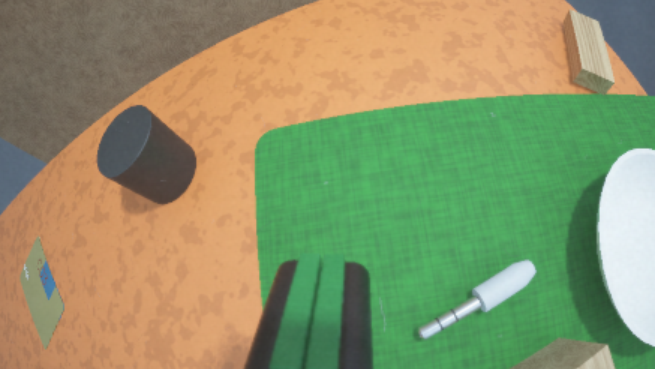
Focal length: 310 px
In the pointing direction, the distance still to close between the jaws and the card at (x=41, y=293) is 1.3 inches.
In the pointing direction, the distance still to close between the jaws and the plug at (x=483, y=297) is 0.6 inches.
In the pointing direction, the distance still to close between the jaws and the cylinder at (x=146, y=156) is 1.8 inches.
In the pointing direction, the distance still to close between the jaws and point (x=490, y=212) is 2.0 inches.
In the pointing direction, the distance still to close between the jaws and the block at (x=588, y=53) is 4.0 inches.
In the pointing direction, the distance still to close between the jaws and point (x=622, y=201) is 1.6 inches.
